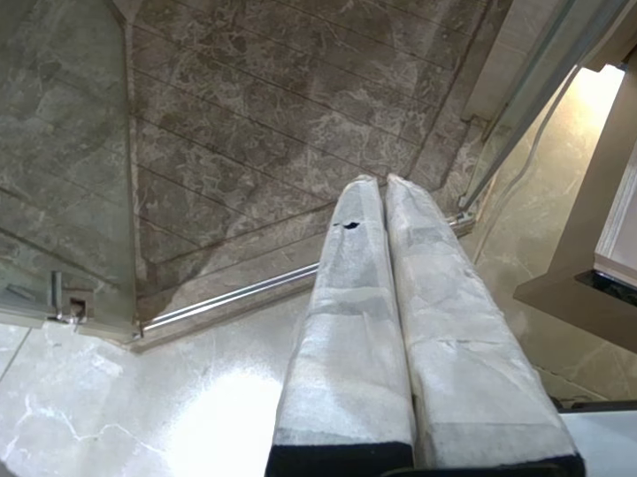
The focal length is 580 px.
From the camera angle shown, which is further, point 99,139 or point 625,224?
point 99,139

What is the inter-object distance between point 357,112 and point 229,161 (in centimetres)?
23.2

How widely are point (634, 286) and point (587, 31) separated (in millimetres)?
230

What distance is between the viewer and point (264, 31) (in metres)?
1.020

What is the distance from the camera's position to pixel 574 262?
0.578 meters

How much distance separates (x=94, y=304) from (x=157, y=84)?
1.514ft

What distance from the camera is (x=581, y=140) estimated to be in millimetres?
948

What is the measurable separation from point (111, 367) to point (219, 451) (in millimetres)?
212

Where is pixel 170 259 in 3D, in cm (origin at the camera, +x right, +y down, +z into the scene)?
(-23.7, 3.2, 93.2)

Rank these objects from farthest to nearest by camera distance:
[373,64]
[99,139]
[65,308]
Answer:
[373,64] → [99,139] → [65,308]

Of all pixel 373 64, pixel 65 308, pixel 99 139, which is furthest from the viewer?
pixel 373 64

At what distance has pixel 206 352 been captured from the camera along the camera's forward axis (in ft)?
2.970

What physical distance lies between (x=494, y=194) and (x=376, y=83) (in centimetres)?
27.6

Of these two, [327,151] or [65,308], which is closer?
[65,308]

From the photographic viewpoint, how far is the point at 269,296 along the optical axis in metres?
0.915

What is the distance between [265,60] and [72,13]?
1.085 feet

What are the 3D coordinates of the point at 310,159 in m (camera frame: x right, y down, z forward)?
(-0.013, -0.133, 0.961)

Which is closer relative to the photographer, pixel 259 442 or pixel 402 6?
pixel 259 442

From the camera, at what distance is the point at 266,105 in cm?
98.7

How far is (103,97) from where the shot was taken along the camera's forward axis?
893 millimetres

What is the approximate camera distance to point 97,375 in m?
0.903

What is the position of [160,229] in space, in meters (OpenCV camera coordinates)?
(-0.255, -0.016, 0.943)

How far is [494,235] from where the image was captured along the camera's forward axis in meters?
0.926
